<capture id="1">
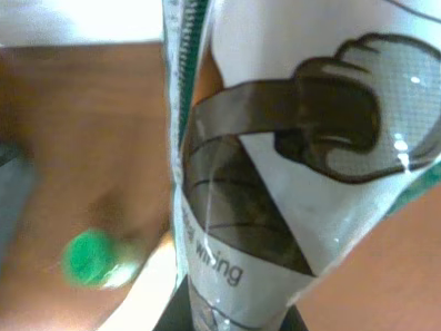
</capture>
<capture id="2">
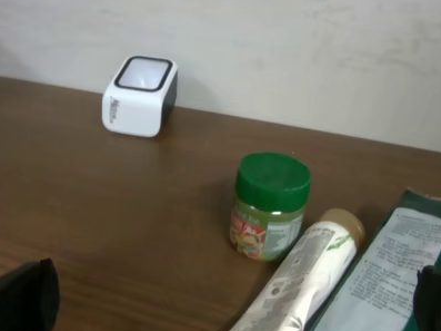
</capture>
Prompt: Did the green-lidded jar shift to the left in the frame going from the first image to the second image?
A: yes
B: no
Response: B: no

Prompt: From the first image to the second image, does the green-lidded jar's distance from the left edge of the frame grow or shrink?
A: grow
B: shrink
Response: A: grow

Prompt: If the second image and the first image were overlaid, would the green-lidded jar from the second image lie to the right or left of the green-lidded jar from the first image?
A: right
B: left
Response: A: right

